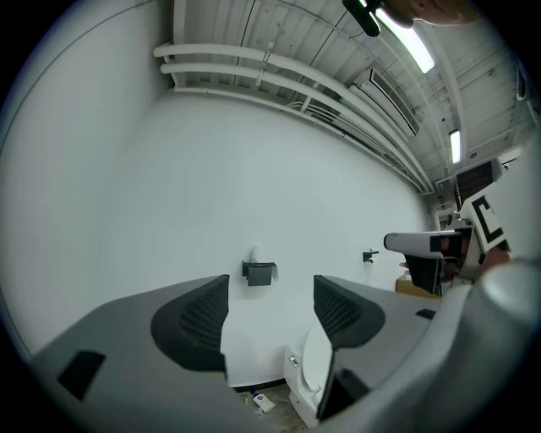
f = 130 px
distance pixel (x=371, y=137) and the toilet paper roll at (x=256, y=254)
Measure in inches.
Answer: about 77 inches
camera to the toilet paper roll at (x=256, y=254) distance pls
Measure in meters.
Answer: about 0.69 meters
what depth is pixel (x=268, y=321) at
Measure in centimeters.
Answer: about 66 centimeters
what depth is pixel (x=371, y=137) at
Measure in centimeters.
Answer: about 126 centimeters
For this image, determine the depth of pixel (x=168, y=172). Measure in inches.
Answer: about 25 inches
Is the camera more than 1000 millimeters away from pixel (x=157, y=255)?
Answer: no
